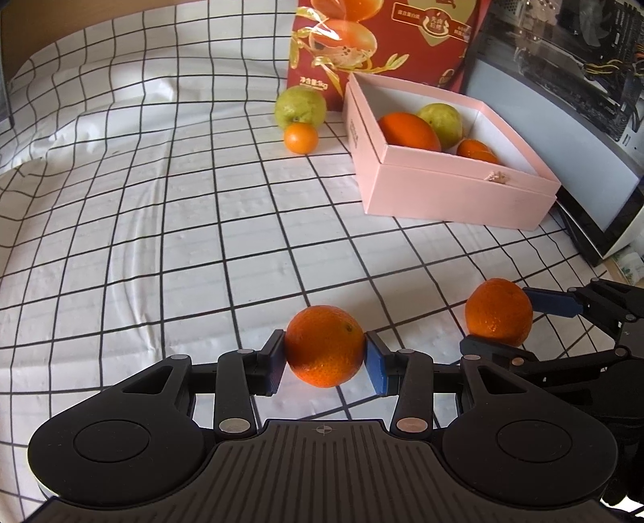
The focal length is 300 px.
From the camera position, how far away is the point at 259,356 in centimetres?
10.4

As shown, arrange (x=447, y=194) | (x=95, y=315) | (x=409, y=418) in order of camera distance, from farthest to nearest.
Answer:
(x=447, y=194) → (x=95, y=315) → (x=409, y=418)

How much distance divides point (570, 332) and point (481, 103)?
12.41 inches

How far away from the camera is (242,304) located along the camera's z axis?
0.601ft

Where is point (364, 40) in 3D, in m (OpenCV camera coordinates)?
(0.051, -0.272, 0.287)

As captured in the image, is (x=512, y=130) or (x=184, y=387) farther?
(x=512, y=130)

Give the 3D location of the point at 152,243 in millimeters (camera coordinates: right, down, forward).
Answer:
(-129, -17, 204)

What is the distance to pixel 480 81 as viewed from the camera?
34.8 cm

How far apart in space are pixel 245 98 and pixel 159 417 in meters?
0.39

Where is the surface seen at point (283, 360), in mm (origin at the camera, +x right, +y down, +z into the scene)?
(-17, 41, 127)

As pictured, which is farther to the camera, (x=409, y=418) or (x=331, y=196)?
(x=331, y=196)

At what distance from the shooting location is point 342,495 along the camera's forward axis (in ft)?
0.14

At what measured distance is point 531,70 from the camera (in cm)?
30.9

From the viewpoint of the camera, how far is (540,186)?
0.22 m

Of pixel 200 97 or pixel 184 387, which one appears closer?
pixel 184 387

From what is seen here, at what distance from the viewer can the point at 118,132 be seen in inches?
11.06

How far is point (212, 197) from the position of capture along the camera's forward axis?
0.24 metres

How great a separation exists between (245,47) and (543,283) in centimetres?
46.8

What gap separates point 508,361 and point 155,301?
0.21m

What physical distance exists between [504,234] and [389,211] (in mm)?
125

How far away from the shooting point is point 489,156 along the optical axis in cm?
26.2

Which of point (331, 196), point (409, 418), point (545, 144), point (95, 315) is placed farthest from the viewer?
point (545, 144)

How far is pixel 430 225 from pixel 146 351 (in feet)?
0.78
